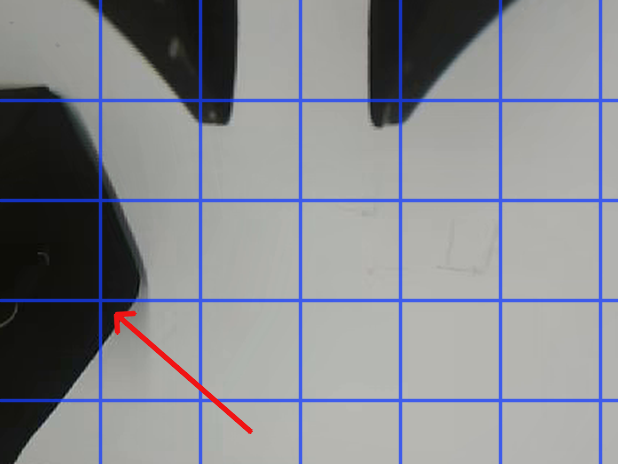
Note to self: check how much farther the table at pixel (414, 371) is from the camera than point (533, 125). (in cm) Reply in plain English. 13.8 centimeters, approximately.
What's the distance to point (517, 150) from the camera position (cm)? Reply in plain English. Estimated at 36.7 centimeters.
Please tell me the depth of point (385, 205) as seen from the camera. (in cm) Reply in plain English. 40.5 centimeters from the camera.
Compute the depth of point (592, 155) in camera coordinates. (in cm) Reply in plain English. It's about 36.1 centimeters away.
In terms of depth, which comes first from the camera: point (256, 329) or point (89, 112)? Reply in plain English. Going with point (89, 112).
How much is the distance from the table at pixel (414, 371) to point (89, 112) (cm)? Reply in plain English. Around 27.3 centimeters, point to point.
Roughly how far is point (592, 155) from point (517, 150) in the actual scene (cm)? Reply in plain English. It's about 3.7 centimeters.
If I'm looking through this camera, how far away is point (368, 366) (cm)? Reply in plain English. About 49.9 centimeters from the camera.
